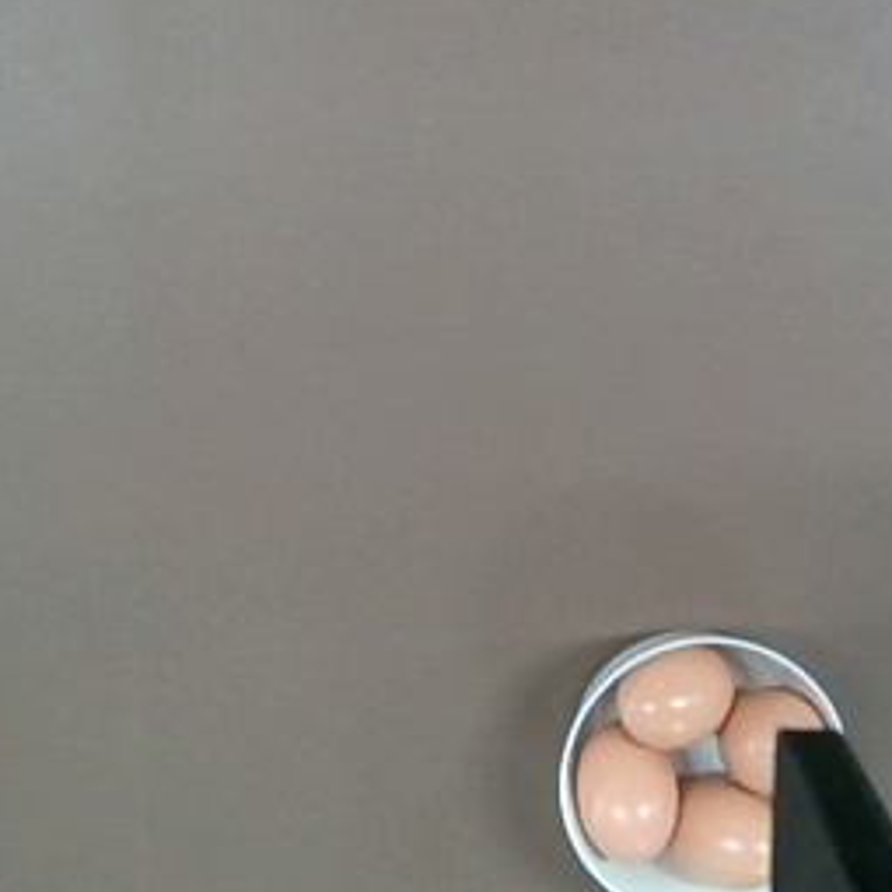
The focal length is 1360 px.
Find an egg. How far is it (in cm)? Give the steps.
Position in the image: (627, 785)
Opposite edges: (626, 732), (626, 858)
Span in the image = 858 - 732 = 126 px
Actual span ≈ 4.8 cm
Distance from the camera = focal length * actual span / span in the image = 1360 * 4.8 / 126 = 51.8 cm
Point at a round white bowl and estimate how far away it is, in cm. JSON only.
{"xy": [659, 890], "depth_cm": 54.1}
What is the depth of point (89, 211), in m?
0.561
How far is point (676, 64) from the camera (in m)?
0.568
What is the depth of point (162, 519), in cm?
57.0
